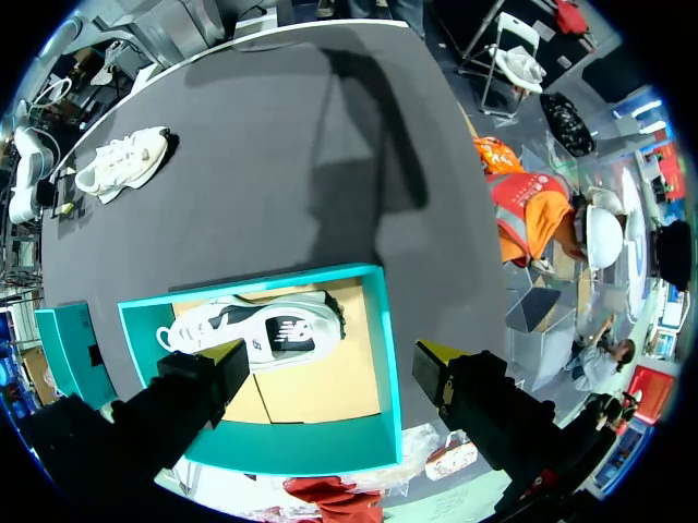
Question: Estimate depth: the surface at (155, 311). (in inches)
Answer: 12.0

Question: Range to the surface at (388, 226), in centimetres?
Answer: 36.7

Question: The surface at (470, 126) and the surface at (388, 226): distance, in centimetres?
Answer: 139.5

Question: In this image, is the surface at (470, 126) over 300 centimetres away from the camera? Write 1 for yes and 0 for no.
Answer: 0

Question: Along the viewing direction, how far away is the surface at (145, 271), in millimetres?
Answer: 355

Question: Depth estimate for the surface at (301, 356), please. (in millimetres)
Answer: 265

